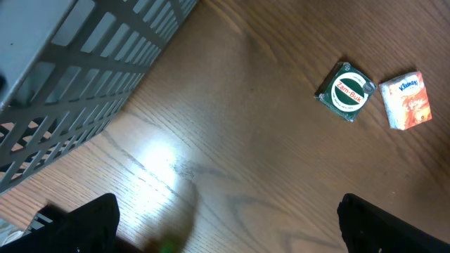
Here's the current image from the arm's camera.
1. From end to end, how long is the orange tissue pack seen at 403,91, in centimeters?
7.6 cm
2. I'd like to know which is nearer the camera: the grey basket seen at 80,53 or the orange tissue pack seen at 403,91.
the grey basket
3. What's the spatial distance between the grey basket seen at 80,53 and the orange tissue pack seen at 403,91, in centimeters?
38.7 cm
